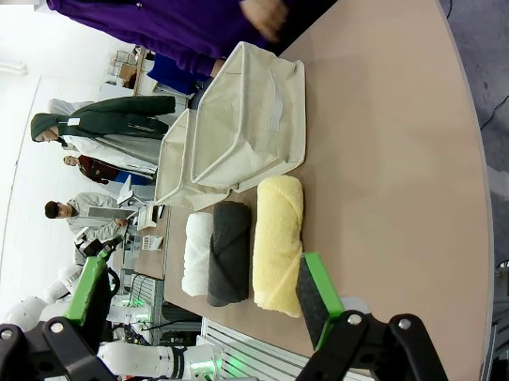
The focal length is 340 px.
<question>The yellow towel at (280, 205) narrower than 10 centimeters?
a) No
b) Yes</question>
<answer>b) Yes</answer>
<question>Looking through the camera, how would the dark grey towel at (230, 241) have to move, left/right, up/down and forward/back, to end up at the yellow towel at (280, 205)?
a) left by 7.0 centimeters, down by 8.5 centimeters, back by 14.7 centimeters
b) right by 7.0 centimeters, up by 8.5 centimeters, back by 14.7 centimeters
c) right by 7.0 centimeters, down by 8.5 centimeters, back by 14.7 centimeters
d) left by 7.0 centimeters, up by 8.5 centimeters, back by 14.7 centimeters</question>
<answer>b) right by 7.0 centimeters, up by 8.5 centimeters, back by 14.7 centimeters</answer>
